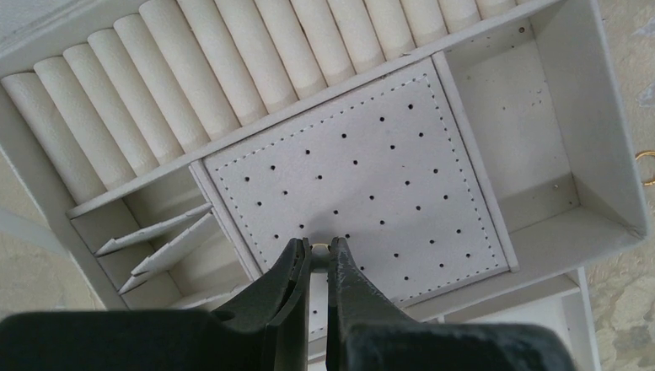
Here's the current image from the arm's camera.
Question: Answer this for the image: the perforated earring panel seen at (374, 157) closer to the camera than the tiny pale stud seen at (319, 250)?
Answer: No

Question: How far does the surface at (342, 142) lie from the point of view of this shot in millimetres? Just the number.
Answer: 147

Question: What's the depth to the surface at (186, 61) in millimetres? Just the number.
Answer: 148

